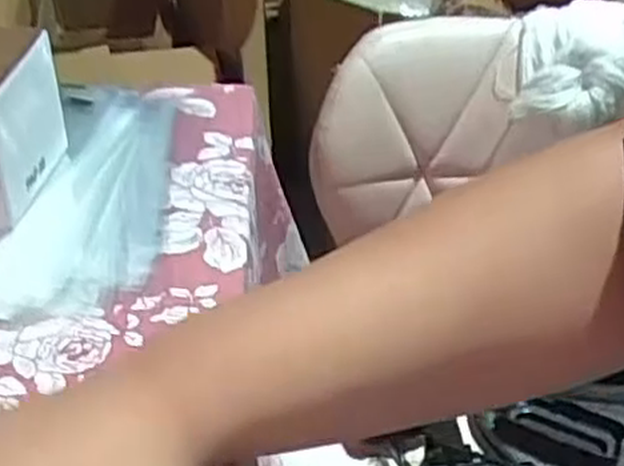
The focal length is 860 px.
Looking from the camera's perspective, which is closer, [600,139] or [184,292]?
[600,139]

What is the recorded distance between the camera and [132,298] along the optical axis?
45.9 centimetres

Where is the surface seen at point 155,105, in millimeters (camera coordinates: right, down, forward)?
(-112, -91, 615)

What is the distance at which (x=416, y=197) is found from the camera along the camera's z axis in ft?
3.08

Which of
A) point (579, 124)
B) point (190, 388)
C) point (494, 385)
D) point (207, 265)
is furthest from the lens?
point (579, 124)

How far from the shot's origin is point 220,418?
0.32 m

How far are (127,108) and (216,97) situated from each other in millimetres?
73

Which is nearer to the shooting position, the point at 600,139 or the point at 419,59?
the point at 600,139

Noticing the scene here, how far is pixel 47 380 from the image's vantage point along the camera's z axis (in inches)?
16.30

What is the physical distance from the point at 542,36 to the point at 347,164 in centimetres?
22.2

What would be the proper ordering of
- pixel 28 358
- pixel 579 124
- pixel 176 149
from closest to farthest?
pixel 28 358
pixel 176 149
pixel 579 124

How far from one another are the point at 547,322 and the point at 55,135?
0.31 meters

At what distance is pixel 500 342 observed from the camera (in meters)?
0.36

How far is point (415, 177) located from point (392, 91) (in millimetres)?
93

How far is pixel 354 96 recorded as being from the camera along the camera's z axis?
0.89 m

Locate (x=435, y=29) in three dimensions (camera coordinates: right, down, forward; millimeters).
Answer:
(122, -202, 882)

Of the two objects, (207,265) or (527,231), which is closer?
(527,231)

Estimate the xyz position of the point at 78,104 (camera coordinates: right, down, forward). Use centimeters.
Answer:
(-15.9, -8.7, 58.1)

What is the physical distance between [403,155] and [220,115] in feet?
1.09

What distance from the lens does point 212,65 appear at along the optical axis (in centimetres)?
154.9

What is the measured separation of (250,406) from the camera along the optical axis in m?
0.32

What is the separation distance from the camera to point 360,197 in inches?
35.93

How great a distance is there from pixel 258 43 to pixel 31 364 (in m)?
1.07
